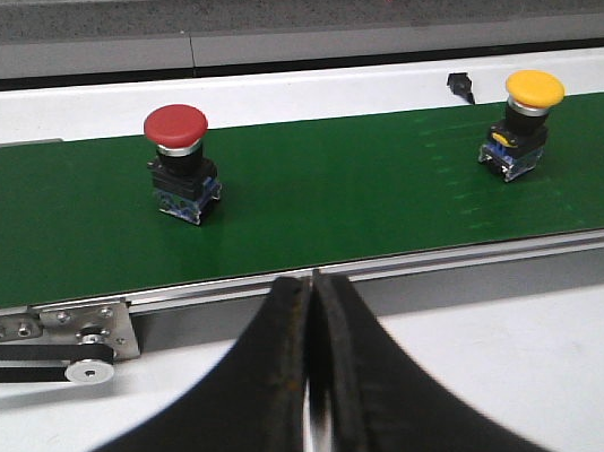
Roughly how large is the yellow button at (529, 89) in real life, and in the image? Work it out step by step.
Real size: about 3.7 cm
Endpoints: (507, 89), (563, 89)
Size in the image = 563 - 507 = 56 px
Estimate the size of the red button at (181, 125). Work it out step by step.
Real size: about 3.7 cm
Endpoints: (144, 125), (207, 125)
Size in the image = 207 - 144 = 63 px
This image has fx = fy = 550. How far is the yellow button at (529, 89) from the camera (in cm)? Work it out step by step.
Distance from the camera = focal length * real size / size in the image = 550 * 3.7 / 56 = 36.3 cm
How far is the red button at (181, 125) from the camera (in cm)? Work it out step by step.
Distance from the camera = focal length * real size / size in the image = 550 * 3.7 / 63 = 32.3 cm
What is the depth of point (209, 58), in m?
0.614
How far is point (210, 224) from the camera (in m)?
0.375
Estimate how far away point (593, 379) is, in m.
0.379
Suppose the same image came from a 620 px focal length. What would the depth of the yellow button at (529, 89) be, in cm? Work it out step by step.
Distance from the camera = focal length * real size / size in the image = 620 * 3.7 / 56 = 41.0 cm
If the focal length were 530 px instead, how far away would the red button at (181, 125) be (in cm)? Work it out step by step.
Distance from the camera = focal length * real size / size in the image = 530 * 3.7 / 63 = 31.1 cm
